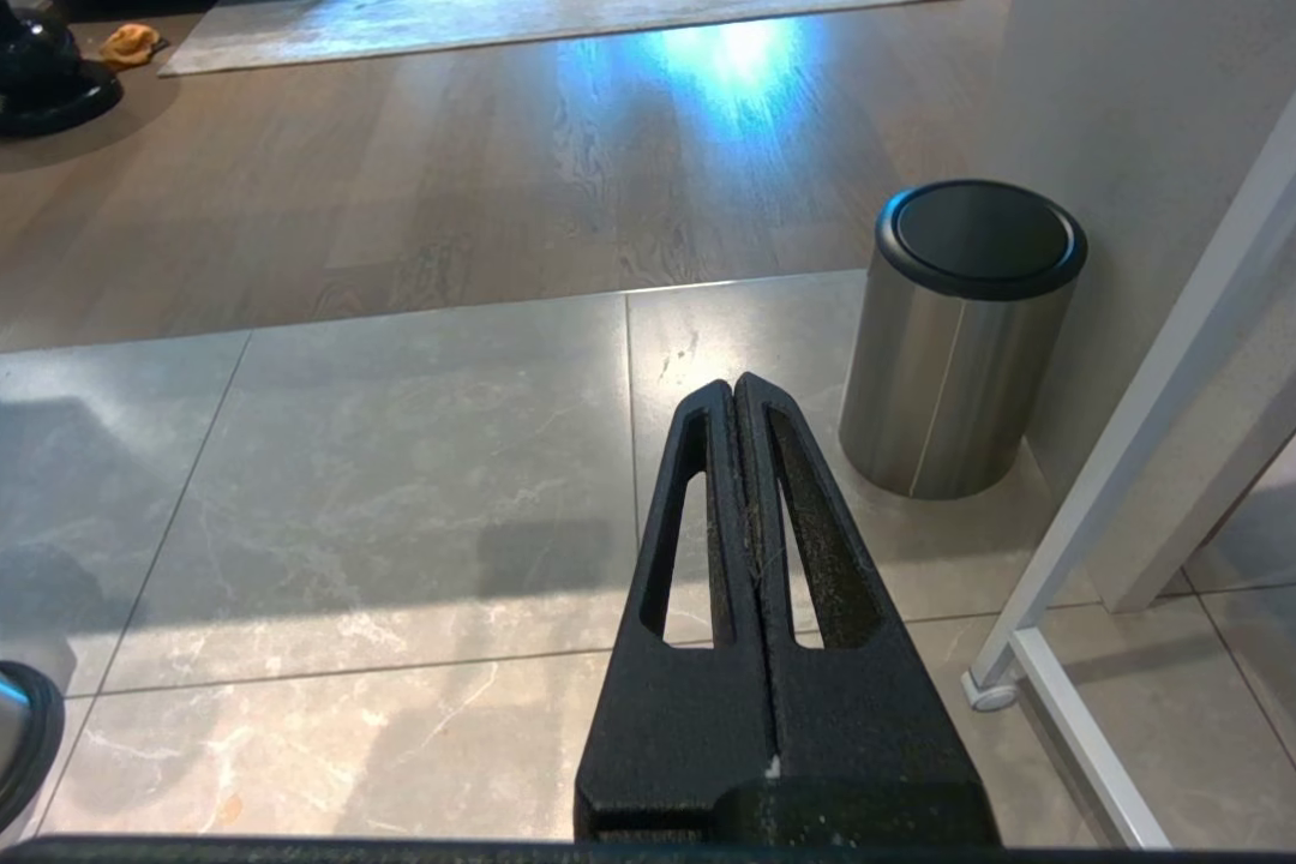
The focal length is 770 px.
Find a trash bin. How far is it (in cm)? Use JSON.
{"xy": [982, 244], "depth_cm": 74.4}
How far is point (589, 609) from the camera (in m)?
0.838
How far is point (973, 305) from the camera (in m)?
0.703
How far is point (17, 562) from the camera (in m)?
0.923
